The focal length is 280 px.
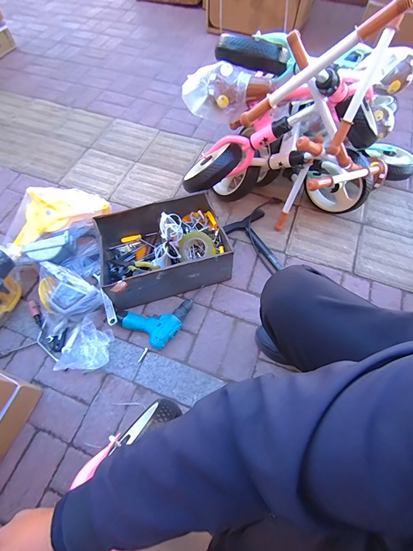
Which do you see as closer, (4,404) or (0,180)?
(4,404)

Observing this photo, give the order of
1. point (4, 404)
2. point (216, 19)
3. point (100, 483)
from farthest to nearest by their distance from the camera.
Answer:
point (216, 19)
point (4, 404)
point (100, 483)

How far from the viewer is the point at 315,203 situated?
1.116 meters

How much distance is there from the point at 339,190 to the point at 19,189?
49.63 inches

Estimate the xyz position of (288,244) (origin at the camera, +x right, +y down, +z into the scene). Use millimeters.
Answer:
(307, -115, 1068)

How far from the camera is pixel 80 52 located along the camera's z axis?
1.664 metres

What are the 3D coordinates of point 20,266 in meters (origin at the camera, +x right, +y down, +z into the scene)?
(-0.612, -0.030, 0.934)

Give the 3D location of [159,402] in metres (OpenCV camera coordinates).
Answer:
(-0.097, 0.262, 0.584)

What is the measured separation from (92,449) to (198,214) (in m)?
0.792

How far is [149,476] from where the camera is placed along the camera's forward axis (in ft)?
0.901

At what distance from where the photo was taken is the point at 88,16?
185.9 cm

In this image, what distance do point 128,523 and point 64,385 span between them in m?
0.661

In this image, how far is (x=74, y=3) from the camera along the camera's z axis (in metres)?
1.970

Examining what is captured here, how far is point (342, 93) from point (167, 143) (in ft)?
2.670

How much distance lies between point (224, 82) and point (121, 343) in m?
0.834

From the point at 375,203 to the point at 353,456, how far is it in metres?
1.205

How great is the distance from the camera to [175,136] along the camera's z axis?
1340mm

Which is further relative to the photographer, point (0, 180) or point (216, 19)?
point (216, 19)

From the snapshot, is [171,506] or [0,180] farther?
[0,180]

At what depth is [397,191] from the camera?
118.0 centimetres

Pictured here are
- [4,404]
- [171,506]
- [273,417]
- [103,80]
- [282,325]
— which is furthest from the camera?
[103,80]

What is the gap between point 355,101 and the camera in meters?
0.678

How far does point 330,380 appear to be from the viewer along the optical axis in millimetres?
236
